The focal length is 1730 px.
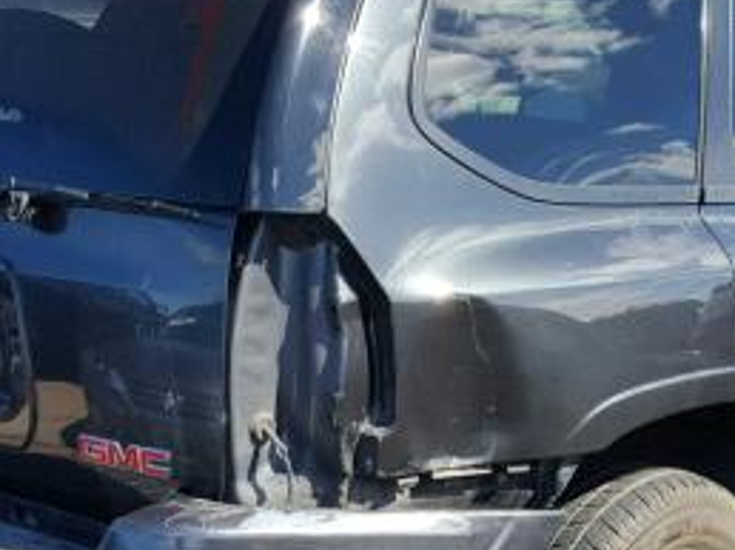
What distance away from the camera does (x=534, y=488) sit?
304cm

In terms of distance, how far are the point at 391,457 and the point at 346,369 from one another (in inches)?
6.7

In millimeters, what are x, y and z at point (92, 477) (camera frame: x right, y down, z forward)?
(-464, 342, 2930)

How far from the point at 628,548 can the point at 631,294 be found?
461 millimetres

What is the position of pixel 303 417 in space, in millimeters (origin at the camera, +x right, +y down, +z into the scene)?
(-102, 228, 2766)

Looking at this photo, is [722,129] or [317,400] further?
[722,129]

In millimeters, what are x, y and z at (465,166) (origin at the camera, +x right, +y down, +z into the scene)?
(169, -185, 2970)

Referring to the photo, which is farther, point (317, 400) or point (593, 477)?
point (593, 477)

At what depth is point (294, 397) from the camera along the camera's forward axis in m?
2.76

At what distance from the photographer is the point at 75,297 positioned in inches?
115

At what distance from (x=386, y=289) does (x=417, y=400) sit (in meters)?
0.19

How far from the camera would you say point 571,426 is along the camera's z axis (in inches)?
119

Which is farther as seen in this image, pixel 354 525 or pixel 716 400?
pixel 716 400

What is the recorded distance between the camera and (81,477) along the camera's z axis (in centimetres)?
295

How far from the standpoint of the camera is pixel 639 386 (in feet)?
10.3

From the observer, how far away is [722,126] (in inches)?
137

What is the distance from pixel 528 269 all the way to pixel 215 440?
63 centimetres

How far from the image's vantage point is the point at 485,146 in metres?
3.03

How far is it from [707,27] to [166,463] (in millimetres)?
1473

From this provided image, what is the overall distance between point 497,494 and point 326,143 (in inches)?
27.0

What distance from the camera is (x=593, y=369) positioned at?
306cm
